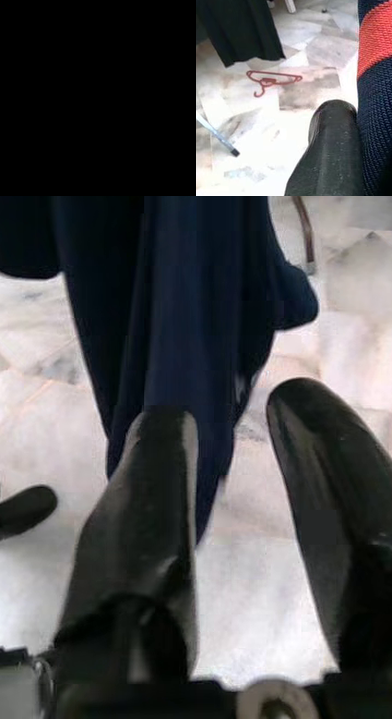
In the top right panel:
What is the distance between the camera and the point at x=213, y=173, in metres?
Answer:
1.222 metres
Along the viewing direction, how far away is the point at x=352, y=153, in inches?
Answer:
2.4 inches
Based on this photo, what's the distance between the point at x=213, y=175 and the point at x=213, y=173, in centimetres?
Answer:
0.6 centimetres
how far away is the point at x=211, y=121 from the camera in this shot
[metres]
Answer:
1.457 metres
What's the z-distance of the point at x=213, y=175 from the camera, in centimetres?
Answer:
121.9 centimetres
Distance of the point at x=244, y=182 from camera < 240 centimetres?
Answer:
yes
